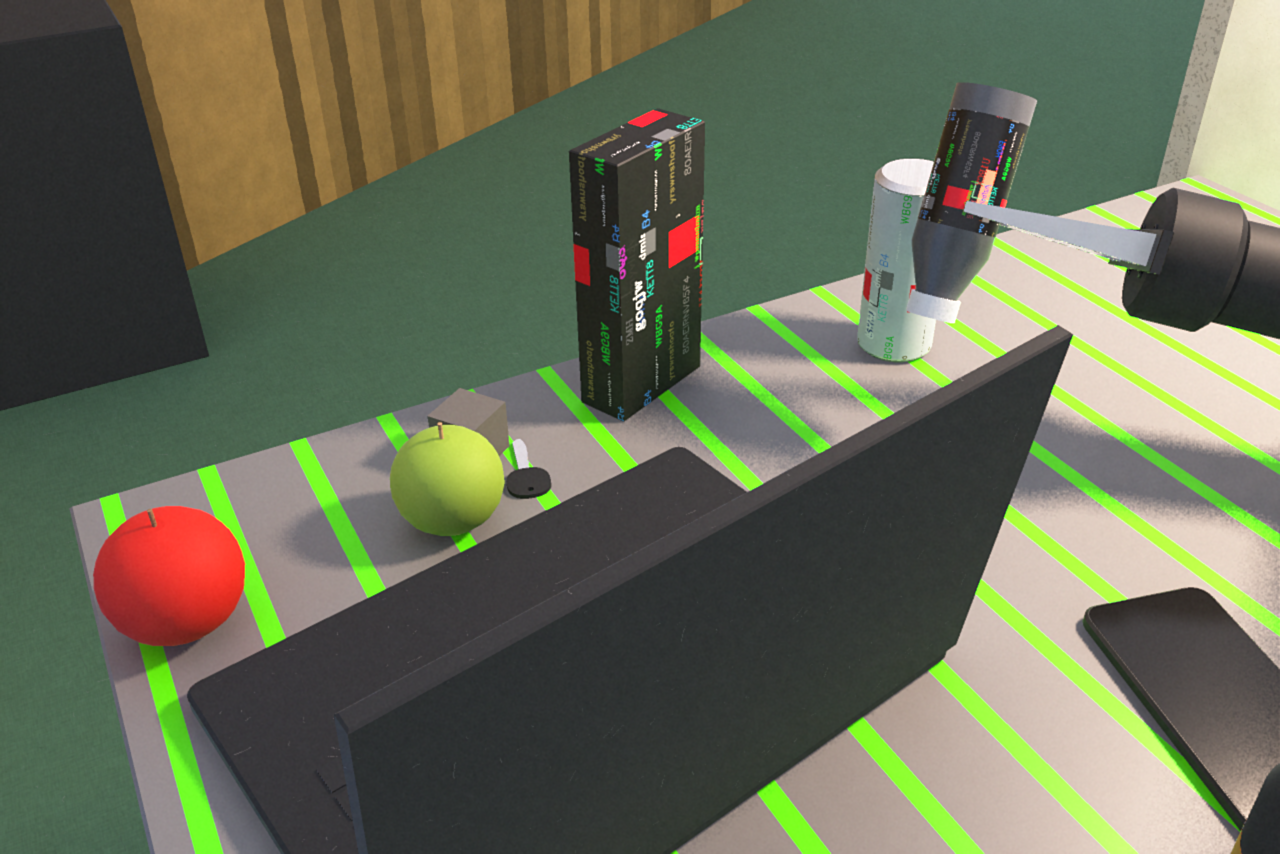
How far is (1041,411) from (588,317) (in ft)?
1.09

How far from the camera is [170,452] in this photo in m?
2.36

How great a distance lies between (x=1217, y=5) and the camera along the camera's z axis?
294.5 centimetres

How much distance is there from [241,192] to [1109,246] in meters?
2.75

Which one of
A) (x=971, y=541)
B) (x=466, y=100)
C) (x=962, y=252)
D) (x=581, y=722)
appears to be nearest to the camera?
(x=581, y=722)

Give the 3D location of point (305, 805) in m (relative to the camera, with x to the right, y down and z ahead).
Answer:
(-0.149, 0.169, 0.530)

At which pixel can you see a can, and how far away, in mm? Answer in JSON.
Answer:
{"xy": [894, 266], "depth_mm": 796}

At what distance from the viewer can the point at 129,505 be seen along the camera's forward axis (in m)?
0.72

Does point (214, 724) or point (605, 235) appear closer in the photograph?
point (214, 724)

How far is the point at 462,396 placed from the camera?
75.2 cm

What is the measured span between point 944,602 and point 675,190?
1.026 ft

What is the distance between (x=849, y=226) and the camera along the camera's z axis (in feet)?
10.26

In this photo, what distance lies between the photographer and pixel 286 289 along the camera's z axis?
2.89 meters

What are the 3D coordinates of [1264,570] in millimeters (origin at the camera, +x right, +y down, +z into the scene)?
(349, 80, 663)

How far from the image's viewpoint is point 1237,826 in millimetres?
527

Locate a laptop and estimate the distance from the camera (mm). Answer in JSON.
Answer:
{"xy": [636, 645], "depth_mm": 393}

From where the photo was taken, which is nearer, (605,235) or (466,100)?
(605,235)

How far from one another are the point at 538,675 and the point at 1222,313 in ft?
1.62

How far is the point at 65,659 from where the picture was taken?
190.8cm
